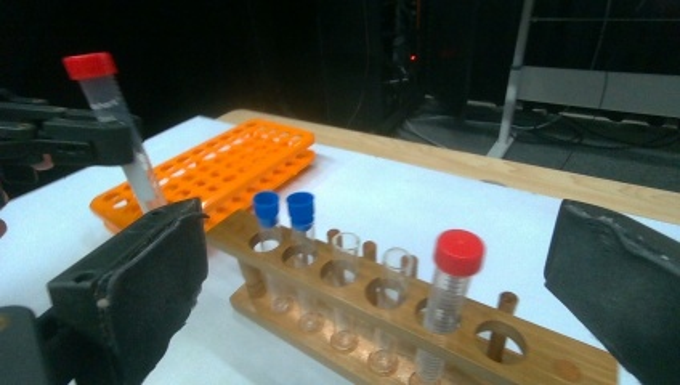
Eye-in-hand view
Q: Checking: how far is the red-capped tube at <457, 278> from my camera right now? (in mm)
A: Around 151 mm
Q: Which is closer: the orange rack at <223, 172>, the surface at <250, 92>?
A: The orange rack at <223, 172>
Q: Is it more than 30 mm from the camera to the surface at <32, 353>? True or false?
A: True
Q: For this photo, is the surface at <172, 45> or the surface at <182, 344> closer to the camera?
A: The surface at <182, 344>
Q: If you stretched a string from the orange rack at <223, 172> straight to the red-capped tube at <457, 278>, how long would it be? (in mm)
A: Around 308 mm
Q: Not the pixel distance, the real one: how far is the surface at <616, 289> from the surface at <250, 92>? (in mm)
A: Around 1802 mm
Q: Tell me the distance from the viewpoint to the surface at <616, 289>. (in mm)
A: Around 68 mm
